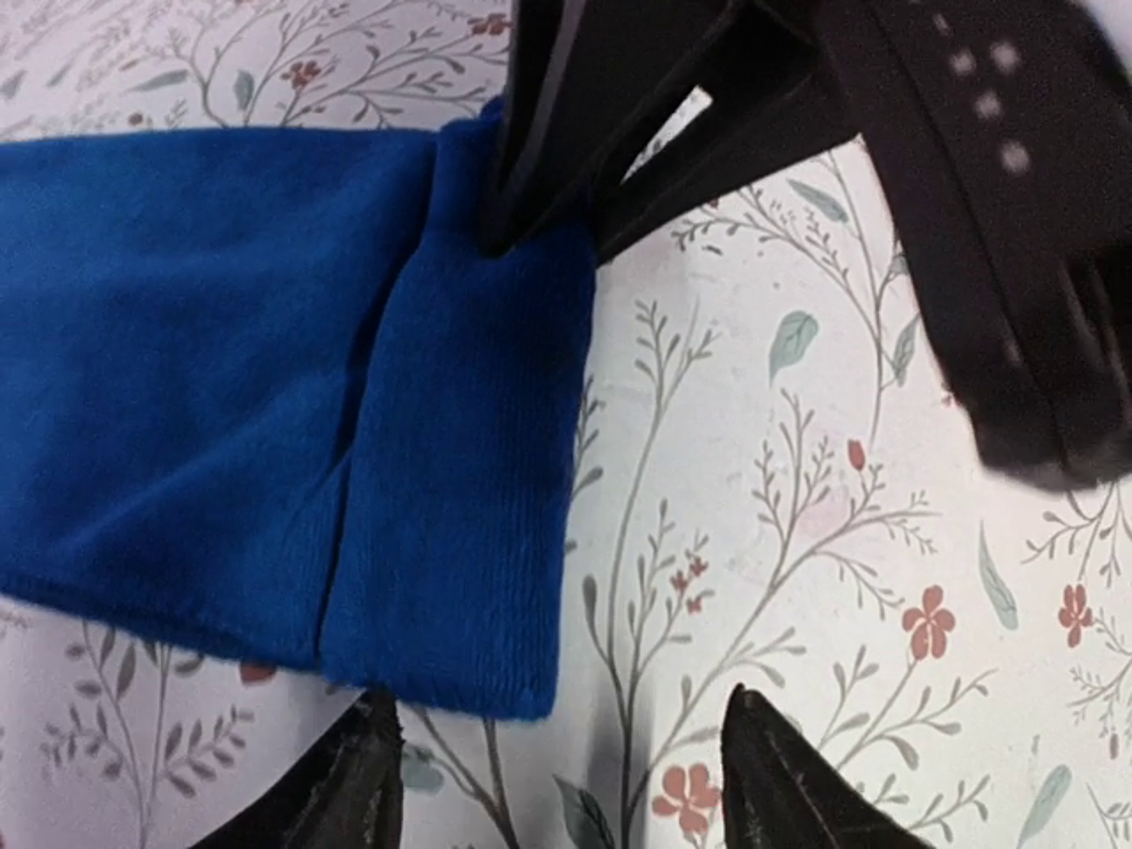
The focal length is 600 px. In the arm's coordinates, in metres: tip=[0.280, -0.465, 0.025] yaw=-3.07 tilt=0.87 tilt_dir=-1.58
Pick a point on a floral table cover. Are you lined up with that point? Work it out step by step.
Floral table cover: pixel (791, 529)
Spot straight below the gripper: (556, 714)
Error right in the picture ≈ 0.056 m
Error up in the picture ≈ 0.038 m
Picture right, in the arm's axes = (cos(yaw), sin(yaw)) = (cos(-3.07), sin(-3.07)) = (-0.997, -0.072)
Picture up, in the arm's axes = (-sin(yaw), cos(yaw)) = (0.072, -0.997)
Move = error right * picture right + error up * picture up = 0.056 * (-0.997, -0.072) + 0.038 * (0.072, -0.997) = (-0.053, -0.042) m
Goal = tip + move = (0.280, -0.465) + (-0.053, -0.042) = (0.227, -0.507) m
Distance to move = sqrt((-0.053)^2 + (-0.042)^2) = 0.068 m
Lined up (within 0.02 m)? 0.068 >= 0.02, so no
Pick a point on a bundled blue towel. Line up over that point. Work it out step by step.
Bundled blue towel: pixel (289, 411)
Spot straight below the gripper: (556, 714)
Error right in the picture ≈ -0.057 m
Error up in the picture ≈ 0.059 m
Picture right, in the arm's axes = (cos(yaw), sin(yaw)) = (cos(-3.07), sin(-3.07)) = (-0.997, -0.072)
Picture up, in the arm's axes = (-sin(yaw), cos(yaw)) = (0.072, -0.997)
Move = error right * picture right + error up * picture up = -0.057 * (-0.997, -0.072) + 0.059 * (0.072, -0.997) = (0.061, -0.055) m
Goal = tip + move = (0.280, -0.465) + (0.061, -0.055) = (0.341, -0.520) m
Distance to move = sqrt(0.061^2 + (-0.055)^2) = 0.082 m
Already lined up (within 0.02 m)? 0.082 >= 0.02, so no
